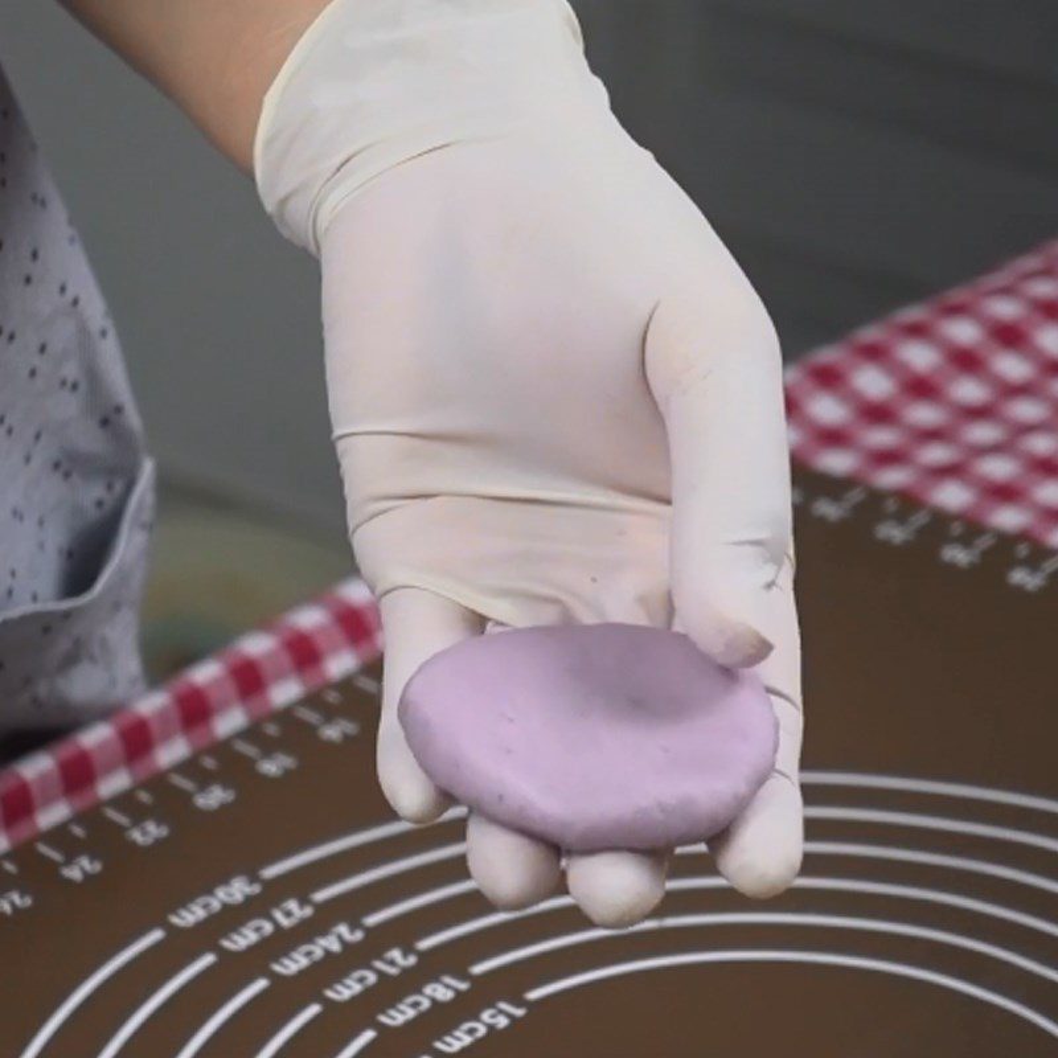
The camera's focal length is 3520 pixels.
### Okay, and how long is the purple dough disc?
Roughly 3.1 in.

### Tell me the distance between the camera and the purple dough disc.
Roughly 29.5 in.

